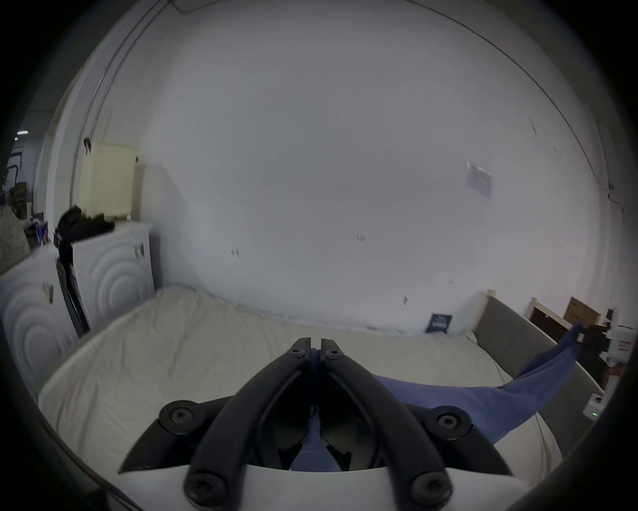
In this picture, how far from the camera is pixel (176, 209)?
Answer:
about 0.734 m
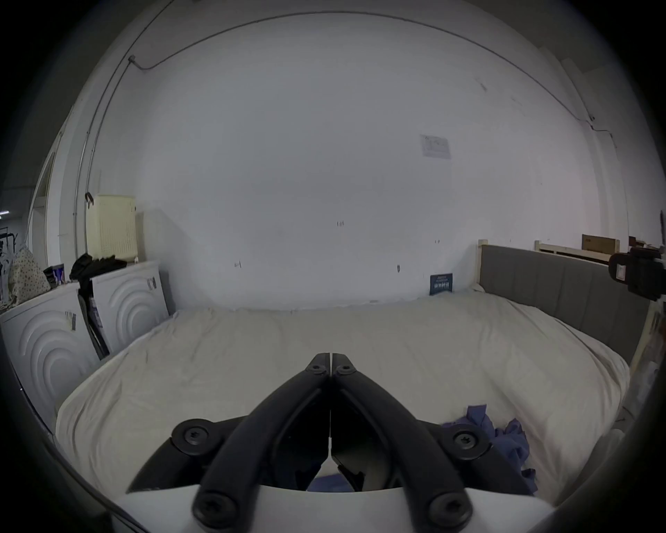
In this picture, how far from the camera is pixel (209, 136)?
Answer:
about 0.797 m
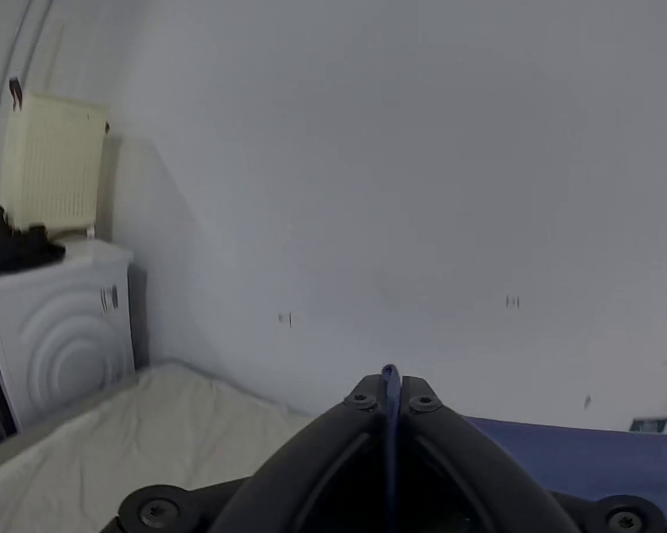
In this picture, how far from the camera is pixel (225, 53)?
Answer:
about 0.763 m
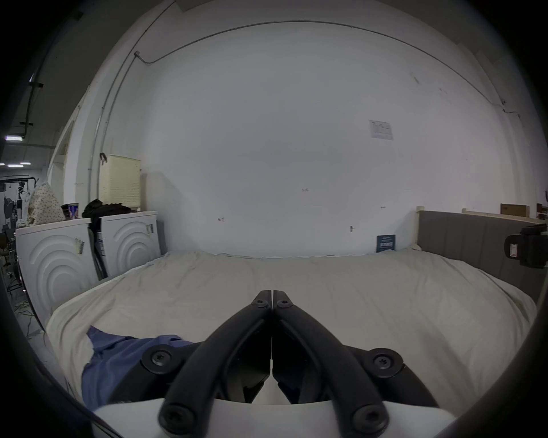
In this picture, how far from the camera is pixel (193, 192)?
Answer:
about 1.010 m
